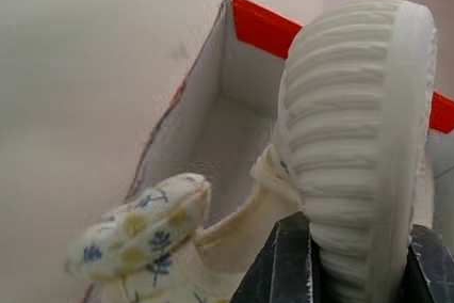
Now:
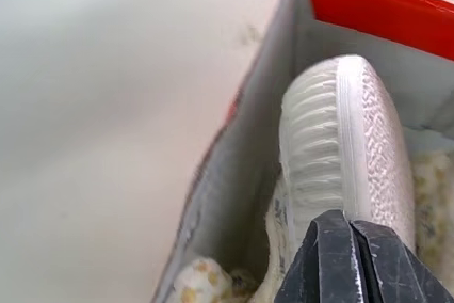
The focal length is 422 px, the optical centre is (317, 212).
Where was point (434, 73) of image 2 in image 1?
hidden
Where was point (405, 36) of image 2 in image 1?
hidden
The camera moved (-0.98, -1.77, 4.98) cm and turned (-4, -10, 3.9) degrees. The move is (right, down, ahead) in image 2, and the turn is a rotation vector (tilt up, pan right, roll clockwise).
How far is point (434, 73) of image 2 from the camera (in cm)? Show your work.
Same point in image 1: hidden, so can't triangulate
Depth by eye ≈ 14.3 cm
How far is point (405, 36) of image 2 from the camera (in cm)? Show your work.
Same point in image 1: hidden, so can't triangulate
Depth by eye ≈ 13.2 cm
